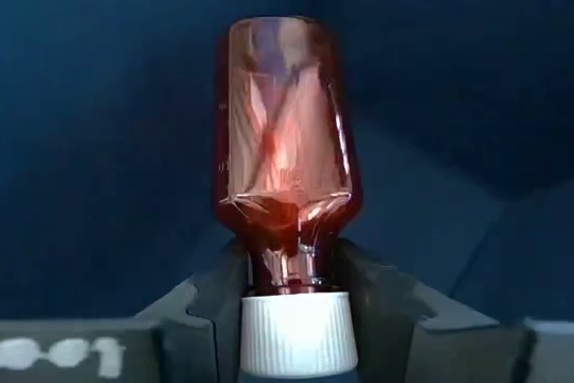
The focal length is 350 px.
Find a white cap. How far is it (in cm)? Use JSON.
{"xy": [298, 342], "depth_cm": 7.7}
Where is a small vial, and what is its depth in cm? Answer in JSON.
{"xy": [288, 200], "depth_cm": 8.7}
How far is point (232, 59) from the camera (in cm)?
10.0
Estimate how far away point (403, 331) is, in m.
0.07
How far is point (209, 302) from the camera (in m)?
0.07
